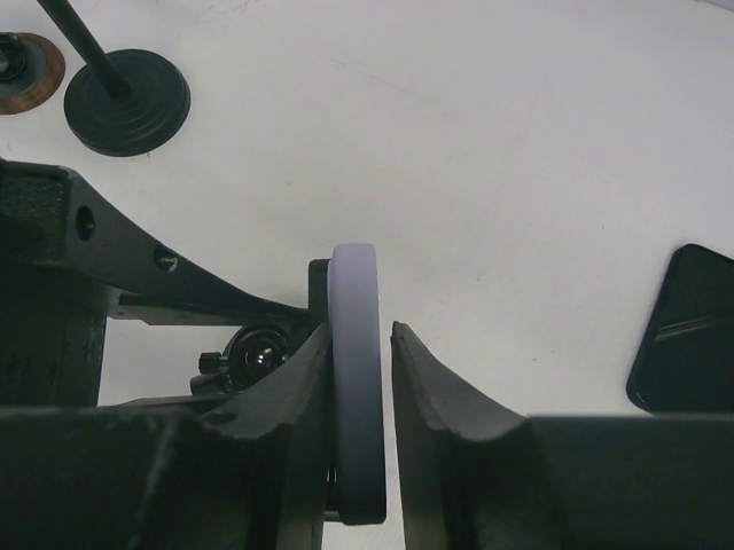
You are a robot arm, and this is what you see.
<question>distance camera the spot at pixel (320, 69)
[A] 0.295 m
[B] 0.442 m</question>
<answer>[B]</answer>
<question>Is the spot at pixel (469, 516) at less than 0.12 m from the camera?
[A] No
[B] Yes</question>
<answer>[B]</answer>
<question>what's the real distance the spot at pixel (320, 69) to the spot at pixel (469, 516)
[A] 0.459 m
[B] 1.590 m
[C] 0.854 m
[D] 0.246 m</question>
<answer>[A]</answer>
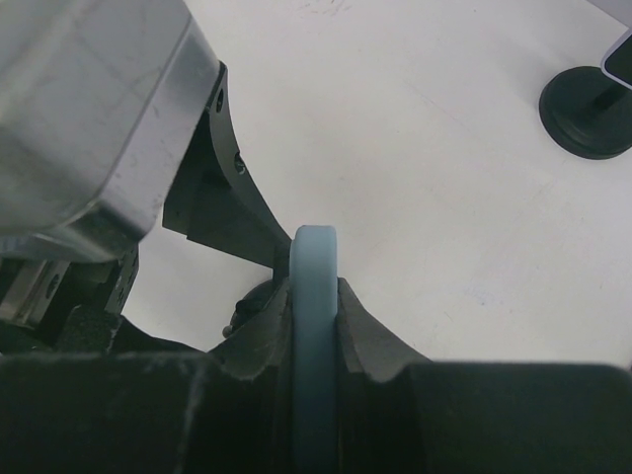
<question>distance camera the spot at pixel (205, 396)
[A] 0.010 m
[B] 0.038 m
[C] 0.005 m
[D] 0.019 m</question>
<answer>[B]</answer>
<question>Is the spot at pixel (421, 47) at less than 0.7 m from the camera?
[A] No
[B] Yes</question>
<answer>[B]</answer>
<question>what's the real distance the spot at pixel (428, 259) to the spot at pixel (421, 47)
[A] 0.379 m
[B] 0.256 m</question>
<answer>[B]</answer>
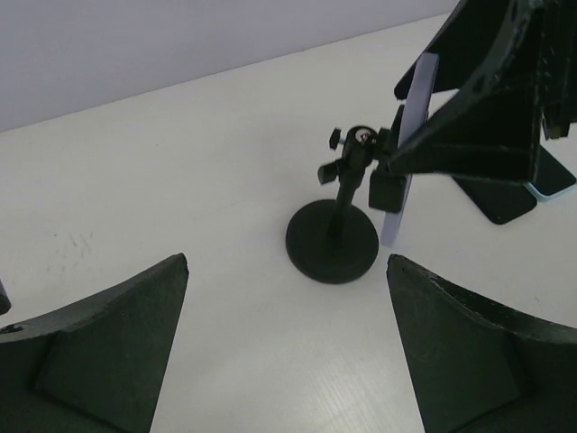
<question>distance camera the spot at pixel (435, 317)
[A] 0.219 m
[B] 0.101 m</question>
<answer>[B]</answer>
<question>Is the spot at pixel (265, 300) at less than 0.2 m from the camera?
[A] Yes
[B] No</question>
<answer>[B]</answer>
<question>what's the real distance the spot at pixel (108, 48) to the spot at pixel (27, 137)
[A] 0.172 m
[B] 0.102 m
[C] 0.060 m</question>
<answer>[A]</answer>
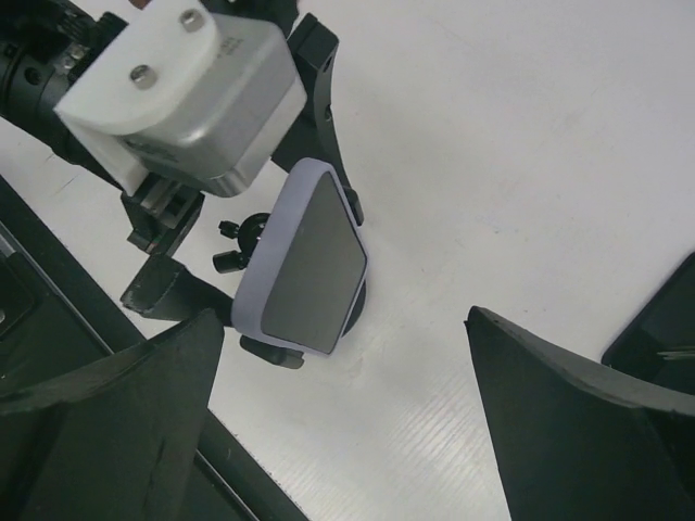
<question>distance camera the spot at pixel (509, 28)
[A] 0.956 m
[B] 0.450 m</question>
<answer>[B]</answer>
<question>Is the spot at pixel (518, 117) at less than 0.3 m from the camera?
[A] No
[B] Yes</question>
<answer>[A]</answer>
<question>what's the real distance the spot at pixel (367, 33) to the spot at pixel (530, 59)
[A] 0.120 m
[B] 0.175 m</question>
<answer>[B]</answer>
